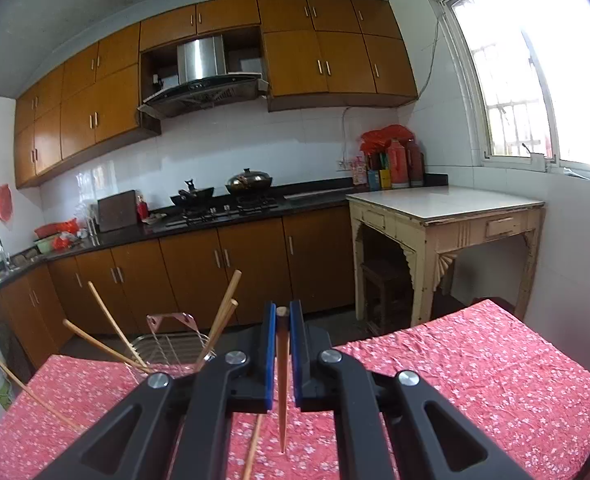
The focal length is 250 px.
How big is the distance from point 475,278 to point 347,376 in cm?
175.5

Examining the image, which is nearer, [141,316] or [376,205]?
[376,205]

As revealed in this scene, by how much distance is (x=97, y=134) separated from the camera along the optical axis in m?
1.269

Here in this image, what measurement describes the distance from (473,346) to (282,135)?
1.839 meters

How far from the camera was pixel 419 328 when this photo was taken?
0.480 meters

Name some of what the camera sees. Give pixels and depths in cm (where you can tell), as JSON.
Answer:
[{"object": "wire utensil holder", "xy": [174, 346]}, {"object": "pale wooden side table", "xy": [447, 208], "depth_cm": 73.1}]

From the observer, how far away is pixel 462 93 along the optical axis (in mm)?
1090

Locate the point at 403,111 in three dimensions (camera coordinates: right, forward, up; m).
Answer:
(0.939, 1.808, 1.095)

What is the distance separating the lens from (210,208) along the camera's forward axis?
1601 millimetres

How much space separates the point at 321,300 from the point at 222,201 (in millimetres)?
959

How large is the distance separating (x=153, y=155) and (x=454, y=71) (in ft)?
7.453

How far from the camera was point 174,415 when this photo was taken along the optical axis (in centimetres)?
5.8

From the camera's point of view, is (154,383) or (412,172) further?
(412,172)

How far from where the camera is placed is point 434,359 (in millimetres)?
378

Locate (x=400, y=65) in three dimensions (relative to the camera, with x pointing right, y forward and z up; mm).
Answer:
(821, 1453, 1333)

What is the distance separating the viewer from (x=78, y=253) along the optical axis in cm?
126.2

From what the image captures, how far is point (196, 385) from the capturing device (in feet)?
0.199

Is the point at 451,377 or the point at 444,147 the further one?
the point at 444,147
